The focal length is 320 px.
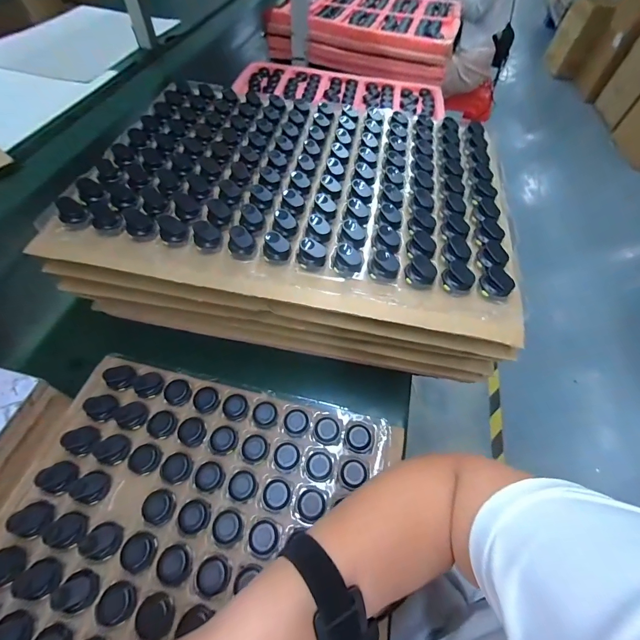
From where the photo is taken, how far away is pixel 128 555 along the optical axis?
0.980 feet

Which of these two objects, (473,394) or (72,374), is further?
(473,394)

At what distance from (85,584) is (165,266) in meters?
0.291

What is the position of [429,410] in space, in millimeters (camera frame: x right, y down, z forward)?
(379, 316, 1122)

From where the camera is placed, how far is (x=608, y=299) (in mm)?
1697

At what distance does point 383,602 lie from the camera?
8.28 inches

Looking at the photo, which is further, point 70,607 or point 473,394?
point 473,394

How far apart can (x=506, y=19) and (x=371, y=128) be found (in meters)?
1.341

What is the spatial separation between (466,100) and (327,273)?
1668 mm

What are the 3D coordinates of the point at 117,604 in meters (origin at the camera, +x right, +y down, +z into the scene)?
(-0.174, 0.244, 0.278)

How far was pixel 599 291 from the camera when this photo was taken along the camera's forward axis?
172.1cm

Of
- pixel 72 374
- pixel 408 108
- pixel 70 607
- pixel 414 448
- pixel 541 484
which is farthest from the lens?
pixel 414 448

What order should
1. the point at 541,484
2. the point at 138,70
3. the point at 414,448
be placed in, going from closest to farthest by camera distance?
the point at 541,484 → the point at 138,70 → the point at 414,448

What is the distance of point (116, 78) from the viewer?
82.7cm

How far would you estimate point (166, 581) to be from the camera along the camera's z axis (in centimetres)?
29.0

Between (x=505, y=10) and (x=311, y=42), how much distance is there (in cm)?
92.2

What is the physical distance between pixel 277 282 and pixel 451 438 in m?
1.012

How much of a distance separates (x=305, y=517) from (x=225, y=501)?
8.1 centimetres

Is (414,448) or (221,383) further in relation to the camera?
(414,448)

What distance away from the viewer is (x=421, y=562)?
22.7 centimetres

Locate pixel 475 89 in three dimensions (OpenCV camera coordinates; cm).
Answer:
(70.3, -104.2, 146.3)

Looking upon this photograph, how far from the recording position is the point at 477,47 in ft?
4.302

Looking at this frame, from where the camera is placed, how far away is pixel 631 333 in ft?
5.350
